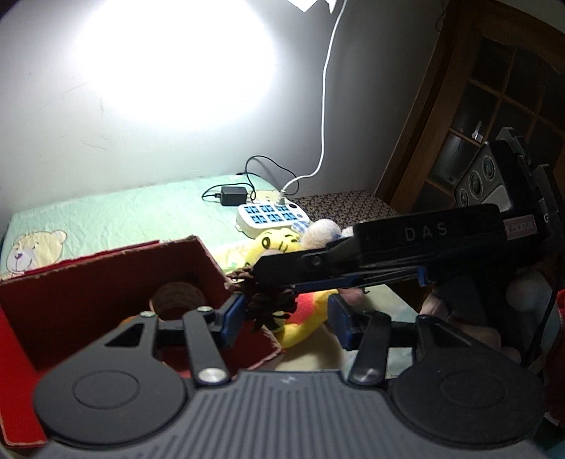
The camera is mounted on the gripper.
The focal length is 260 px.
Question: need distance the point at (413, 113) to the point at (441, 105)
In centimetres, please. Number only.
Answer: 22.4

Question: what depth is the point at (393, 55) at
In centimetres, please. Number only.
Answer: 92.8

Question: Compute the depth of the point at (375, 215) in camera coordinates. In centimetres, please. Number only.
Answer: 124.3

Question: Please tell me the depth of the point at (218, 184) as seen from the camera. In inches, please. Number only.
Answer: 28.7

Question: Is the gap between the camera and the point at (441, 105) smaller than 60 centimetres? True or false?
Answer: False

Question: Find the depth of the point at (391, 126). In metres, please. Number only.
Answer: 1.286

